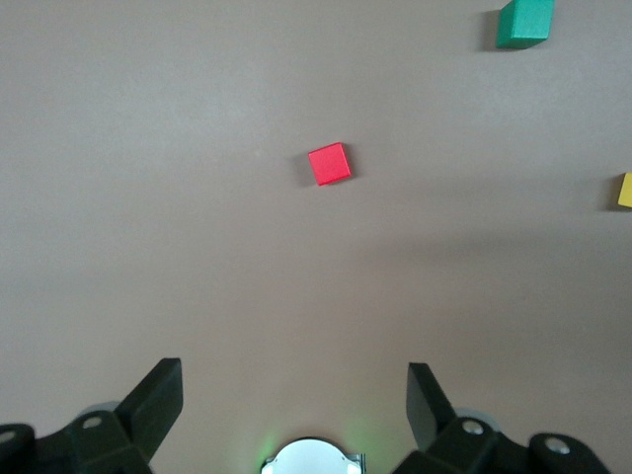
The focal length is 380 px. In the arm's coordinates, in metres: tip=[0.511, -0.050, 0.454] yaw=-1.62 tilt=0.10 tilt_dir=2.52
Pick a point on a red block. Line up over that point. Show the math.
Red block: at (328, 160)
Spot straight below the gripper: (328, 230)
Gap right in the image ≈ 0.004 m
Gap up in the image ≈ 0.109 m
Image right, in the arm's axes = (cos(yaw), sin(yaw)) = (cos(-1.62), sin(-1.62)) = (-0.049, -0.999)
Image up, in the arm's axes = (-sin(yaw), cos(yaw)) = (0.999, -0.049)
Move = gap right × image right + gap up × image up = 0.004 × (-0.049, -0.999) + 0.109 × (0.999, -0.049) = (0.109, -0.009) m
New position = tip + move = (0.511, -0.050) + (0.109, -0.009) = (0.620, -0.059) m
Distance to move = √(0.109² + (-0.009)²) = 0.109 m
Lined up already (within 0.02 m)? 0.109 ≥ 0.02, so no
